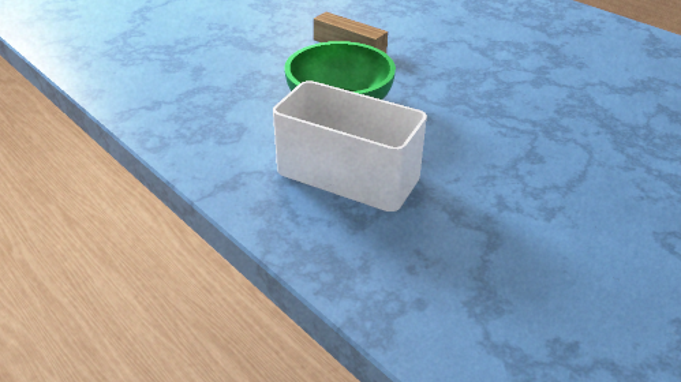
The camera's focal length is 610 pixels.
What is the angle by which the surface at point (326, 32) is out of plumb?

1°

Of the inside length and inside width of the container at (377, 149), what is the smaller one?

4.6 cm

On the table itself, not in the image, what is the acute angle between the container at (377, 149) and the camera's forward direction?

63°

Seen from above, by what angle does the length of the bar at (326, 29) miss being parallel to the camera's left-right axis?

37°

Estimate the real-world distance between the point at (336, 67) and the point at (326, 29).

7.8 cm

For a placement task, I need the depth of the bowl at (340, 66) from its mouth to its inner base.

3.2 cm

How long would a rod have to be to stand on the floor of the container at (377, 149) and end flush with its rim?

5.0 cm

